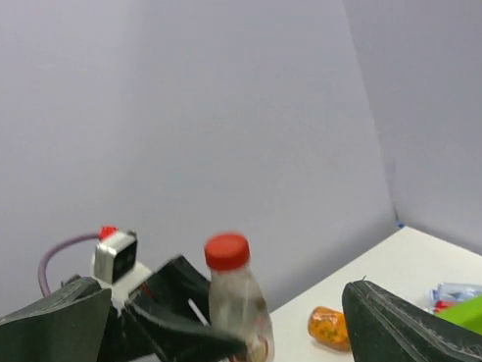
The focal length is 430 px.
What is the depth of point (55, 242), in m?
0.768
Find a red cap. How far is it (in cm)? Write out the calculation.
Location: (225, 247)
Edge pixels: (205, 251), (249, 251)
Span in the image = 249 - 205 = 44 px
Actual span ~ 3.9 cm
Depth = focal length * actual span / span in the image = 430 * 3.9 / 44 = 38.1 cm
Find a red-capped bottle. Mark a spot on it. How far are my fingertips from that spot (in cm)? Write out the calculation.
Where the fingertips would meet: pixel (224, 287), depth ~ 14.9 cm
Red-capped bottle: pixel (240, 316), depth ~ 39.2 cm
Ahead = object depth - fingertip depth = 39.2 - 14.9 = 24.3 cm
Right of the fingertips ~ 1.0 cm
Down from the fingertips ~ 5.7 cm
Straight-line distance = sqrt(ahead**2 + right**2 + down**2) = sqrt(24.3**2 + 1.0**2 + 5.7**2) = 25.0 cm
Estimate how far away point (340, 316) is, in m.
0.802
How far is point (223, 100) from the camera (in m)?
0.814
